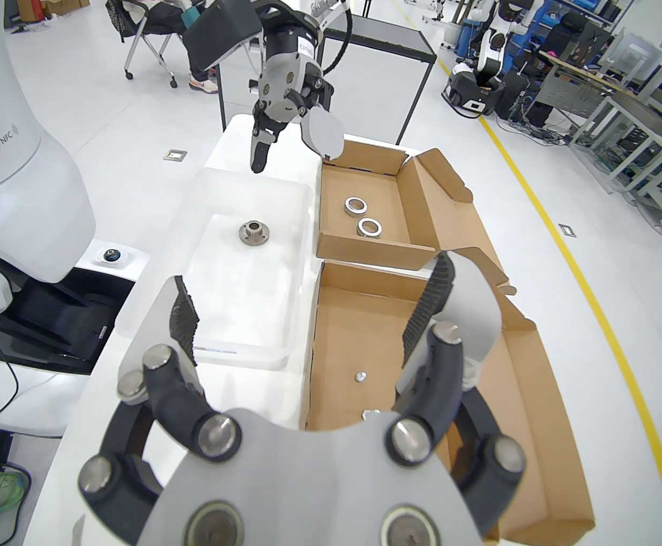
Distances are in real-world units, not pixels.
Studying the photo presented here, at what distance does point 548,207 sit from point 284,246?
104.89 inches

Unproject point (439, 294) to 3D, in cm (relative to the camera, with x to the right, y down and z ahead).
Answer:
(3.9, 0.8, 9.7)

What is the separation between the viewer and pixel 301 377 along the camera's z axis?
36.1cm

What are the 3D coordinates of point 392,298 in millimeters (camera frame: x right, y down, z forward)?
(105, 46, 463)

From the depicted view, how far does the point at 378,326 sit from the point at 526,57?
5351 mm

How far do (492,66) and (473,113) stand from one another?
54.9 centimetres

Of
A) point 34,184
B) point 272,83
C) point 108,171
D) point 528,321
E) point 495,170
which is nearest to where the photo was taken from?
point 272,83

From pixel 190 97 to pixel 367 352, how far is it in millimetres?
2667

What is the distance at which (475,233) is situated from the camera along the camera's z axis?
0.680 meters

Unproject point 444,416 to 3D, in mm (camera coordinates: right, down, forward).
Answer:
(28, 36, 66)

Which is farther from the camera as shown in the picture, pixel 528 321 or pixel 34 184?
pixel 528 321

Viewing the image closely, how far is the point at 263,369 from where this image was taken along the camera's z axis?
1.169 feet

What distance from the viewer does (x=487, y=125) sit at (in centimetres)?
294.1

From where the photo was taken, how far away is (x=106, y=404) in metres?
0.291

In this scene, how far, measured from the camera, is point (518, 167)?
249.1cm

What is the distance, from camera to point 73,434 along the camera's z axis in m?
0.266

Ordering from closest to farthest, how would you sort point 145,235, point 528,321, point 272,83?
point 272,83, point 528,321, point 145,235

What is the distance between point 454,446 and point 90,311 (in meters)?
0.995

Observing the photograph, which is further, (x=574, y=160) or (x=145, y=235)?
(x=574, y=160)

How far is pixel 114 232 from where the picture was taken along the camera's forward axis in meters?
1.228

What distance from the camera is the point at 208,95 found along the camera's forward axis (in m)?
2.123

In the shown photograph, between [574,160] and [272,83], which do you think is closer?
[272,83]

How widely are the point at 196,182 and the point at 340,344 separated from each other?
35.5 cm
